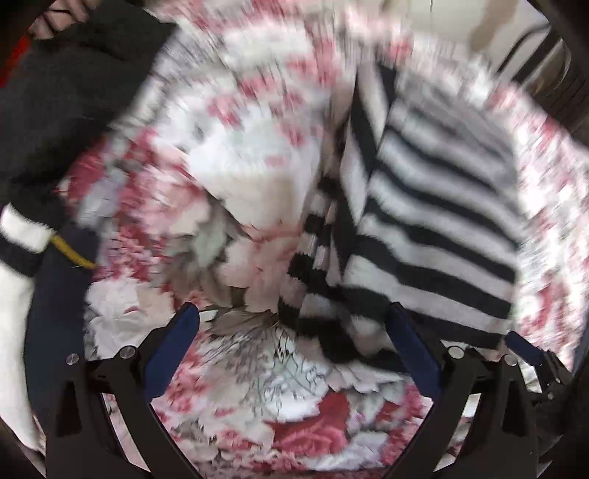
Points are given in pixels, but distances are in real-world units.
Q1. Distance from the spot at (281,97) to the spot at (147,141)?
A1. 116 mm.

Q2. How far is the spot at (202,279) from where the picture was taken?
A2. 137 mm.

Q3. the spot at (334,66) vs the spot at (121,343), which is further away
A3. The spot at (334,66).

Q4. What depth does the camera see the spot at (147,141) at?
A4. 142 mm.

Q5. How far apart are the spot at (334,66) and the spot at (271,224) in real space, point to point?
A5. 167 mm.

